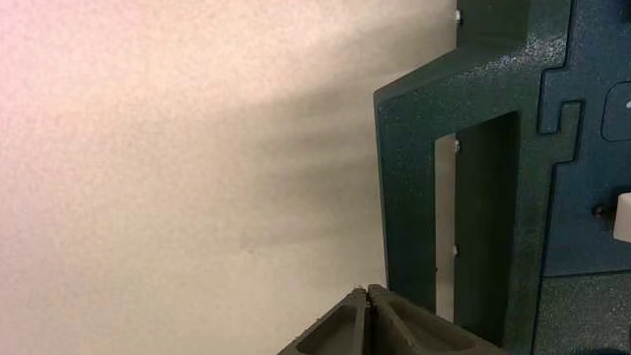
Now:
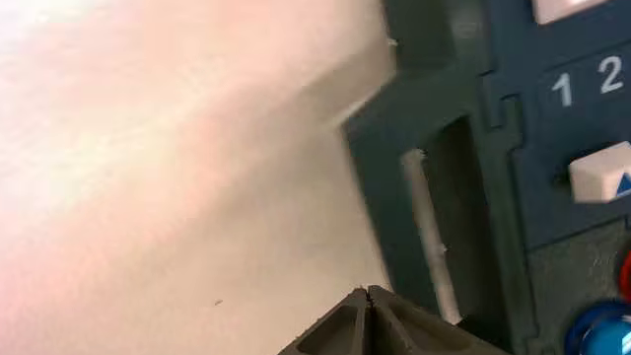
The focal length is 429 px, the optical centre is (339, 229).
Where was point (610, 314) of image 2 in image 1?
moved
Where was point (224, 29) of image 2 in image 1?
out of view
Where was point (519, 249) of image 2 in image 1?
moved
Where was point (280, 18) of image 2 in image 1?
out of view
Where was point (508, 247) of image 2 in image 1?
moved
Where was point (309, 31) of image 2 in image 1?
out of view
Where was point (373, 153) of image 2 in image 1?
moved
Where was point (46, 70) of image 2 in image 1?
out of view
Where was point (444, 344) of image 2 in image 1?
on the gripper
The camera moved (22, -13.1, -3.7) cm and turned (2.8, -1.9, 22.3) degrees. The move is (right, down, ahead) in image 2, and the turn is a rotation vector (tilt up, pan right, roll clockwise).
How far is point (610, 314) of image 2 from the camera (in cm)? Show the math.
In image 1: it moved, so can't triangulate
Depth ≈ 15.2 cm
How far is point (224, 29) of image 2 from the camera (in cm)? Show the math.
In image 1: out of view, so can't triangulate
Depth ≈ 19.0 cm
